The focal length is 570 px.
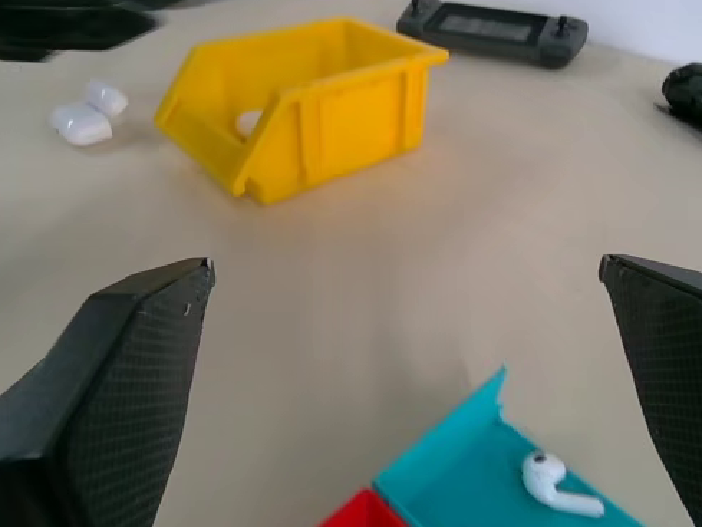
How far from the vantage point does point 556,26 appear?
62.7cm

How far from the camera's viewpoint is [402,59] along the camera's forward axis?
0.396 m

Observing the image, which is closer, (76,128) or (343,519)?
(343,519)

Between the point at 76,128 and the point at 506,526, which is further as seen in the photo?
the point at 76,128

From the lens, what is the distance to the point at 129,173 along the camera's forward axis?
0.450 metres

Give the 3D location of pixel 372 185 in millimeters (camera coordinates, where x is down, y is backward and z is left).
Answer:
(-58, -419, -16)

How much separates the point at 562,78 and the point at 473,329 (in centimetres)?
41.7

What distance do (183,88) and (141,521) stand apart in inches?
15.73

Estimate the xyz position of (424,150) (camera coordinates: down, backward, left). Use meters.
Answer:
(-0.094, -0.465, -0.061)

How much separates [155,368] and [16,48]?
0.280 metres

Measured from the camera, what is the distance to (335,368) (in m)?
0.279

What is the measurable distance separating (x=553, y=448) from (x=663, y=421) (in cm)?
16.5

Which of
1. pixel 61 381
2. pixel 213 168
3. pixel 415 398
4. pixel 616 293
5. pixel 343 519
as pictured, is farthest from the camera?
pixel 213 168

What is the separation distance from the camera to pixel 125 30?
289 mm

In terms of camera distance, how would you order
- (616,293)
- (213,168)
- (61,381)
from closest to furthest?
(61,381), (616,293), (213,168)

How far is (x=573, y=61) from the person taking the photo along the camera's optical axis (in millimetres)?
646

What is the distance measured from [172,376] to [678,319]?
2.81 inches

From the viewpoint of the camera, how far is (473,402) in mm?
212

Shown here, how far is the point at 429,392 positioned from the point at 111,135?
37.0 cm

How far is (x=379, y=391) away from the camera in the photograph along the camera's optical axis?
0.266 meters

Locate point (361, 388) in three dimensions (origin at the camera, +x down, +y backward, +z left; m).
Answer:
(0.058, -0.268, -0.005)

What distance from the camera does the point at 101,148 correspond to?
485 millimetres

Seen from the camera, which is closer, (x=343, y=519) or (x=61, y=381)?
(x=61, y=381)
